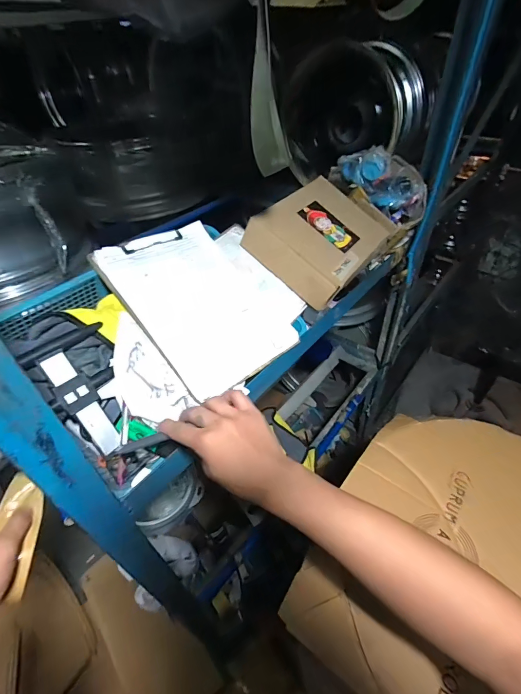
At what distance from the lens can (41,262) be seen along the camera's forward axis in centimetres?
74.7

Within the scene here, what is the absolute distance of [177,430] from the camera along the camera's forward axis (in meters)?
0.375

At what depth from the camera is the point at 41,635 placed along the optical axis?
1.264m

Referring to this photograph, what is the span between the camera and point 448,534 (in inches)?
19.90

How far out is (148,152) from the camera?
44.36 inches

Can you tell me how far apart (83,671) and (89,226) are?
150.9 centimetres

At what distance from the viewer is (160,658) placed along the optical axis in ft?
3.818

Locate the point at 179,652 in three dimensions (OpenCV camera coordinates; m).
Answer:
(-0.274, 1.042, 1.160)

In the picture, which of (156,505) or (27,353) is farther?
(156,505)

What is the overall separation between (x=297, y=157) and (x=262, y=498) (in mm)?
1297

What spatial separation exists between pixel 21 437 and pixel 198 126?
1.194 m

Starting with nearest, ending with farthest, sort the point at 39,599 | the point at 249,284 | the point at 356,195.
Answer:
the point at 249,284 < the point at 356,195 < the point at 39,599

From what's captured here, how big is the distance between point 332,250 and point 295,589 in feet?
1.857

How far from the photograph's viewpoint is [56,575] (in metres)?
1.380

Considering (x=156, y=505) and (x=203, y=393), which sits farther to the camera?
(x=156, y=505)

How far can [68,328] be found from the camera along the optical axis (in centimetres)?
48.0

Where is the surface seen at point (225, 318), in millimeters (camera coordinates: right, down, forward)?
(-60, -49, 577)

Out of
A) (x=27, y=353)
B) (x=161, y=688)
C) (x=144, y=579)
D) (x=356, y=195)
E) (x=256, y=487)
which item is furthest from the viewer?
(x=161, y=688)

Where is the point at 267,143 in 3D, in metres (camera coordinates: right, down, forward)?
(0.008, -0.241, 0.403)

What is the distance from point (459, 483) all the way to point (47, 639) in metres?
1.562

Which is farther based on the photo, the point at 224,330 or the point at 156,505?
the point at 156,505

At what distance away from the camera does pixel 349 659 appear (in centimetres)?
40.7

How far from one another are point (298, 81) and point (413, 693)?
151.4 cm
